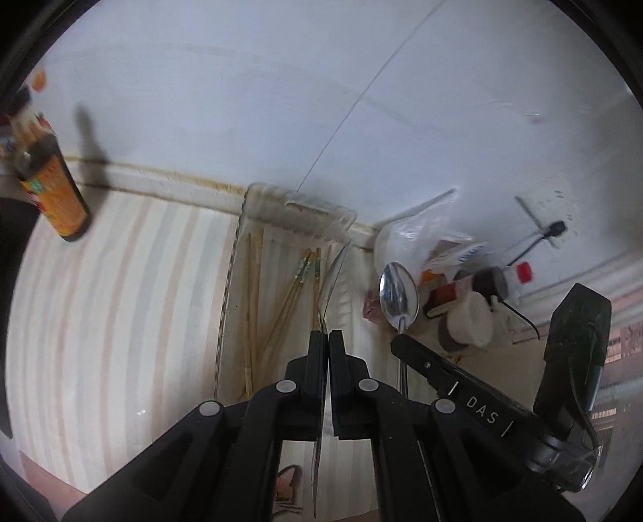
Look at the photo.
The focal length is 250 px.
Query: is the camera less than 10 cm away from the red-capped bottle @ 518,273
A. No
B. Yes
Result: A
Query: What's the range from the camera to the striped counter @ 120,321?
A. 12.1 cm
B. 22.6 cm
Result: B
Query: what is distance between the striped counter @ 120,321 and the red-capped bottle @ 518,273
A. 54.7 cm
B. 30.2 cm
C. 16.7 cm
D. 9.2 cm
Result: A
Query: is the camera less than 40 cm away from the spot at 291,174
A. No
B. Yes
Result: B
Query: Length of the straight line joining the spot at 323,199 and the spot at 291,174?
A. 6.0 cm
B. 12.3 cm
C. 2.9 cm
Result: A
Query: Based on this photo, what's the distance between the spot at 392,163 and the spot at 252,226?
A. 21.6 cm
B. 46.8 cm
Result: A
Query: Give me the range from the camera to the spot at 323,199.
A. 63.0 cm
B. 31.9 cm
Result: B
